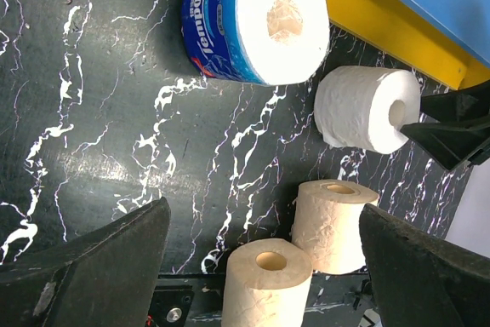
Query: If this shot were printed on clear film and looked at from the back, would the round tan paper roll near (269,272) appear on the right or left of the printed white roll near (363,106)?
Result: Right
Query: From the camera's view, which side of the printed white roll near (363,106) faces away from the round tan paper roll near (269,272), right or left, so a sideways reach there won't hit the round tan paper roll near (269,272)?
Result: Right
